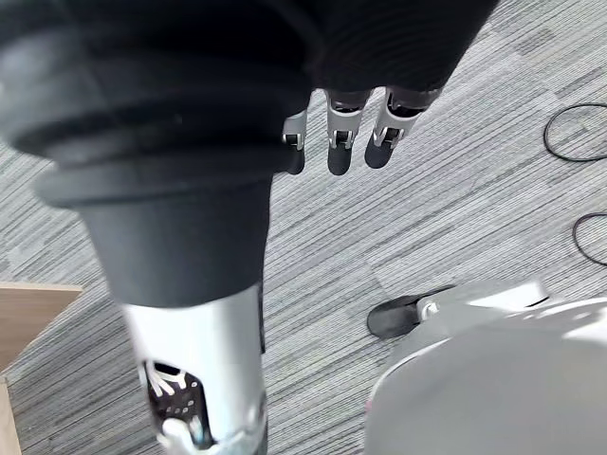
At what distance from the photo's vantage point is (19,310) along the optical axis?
0.652 meters

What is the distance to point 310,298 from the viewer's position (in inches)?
24.43

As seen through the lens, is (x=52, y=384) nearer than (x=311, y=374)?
No

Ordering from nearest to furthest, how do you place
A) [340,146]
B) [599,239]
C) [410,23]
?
1. [410,23]
2. [340,146]
3. [599,239]

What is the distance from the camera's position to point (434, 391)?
0.147 meters

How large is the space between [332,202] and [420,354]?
1.595 feet

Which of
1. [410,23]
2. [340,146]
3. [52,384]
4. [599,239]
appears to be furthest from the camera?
[52,384]

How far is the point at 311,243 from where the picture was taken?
63.7 centimetres

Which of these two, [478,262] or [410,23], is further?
[478,262]

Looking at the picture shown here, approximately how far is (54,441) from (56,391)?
0.436 ft

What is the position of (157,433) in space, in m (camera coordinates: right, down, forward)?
(-0.032, 0.045, 0.065)

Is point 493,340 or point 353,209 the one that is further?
point 353,209

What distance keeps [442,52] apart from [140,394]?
871 mm

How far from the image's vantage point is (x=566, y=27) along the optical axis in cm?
55.4

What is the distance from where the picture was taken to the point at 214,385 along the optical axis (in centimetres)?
6.3

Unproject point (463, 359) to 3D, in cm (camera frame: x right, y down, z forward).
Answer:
(8.9, 6.5, 15.3)

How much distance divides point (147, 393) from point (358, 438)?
2.042 ft

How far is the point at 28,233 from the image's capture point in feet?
3.041

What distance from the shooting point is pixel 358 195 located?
62.3 cm

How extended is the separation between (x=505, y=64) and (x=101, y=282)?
1109mm

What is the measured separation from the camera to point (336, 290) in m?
0.606

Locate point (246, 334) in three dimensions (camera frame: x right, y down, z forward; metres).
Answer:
(-0.011, 0.022, 0.065)

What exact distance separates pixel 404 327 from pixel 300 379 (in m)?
0.244
